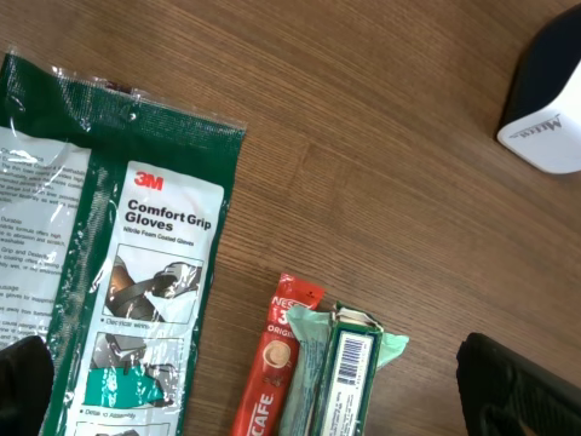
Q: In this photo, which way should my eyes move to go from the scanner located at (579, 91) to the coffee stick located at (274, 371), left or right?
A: left
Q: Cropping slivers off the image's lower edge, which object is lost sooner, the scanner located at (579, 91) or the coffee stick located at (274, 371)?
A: the coffee stick
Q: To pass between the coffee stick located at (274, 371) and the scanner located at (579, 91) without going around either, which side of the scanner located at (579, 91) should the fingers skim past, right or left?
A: left
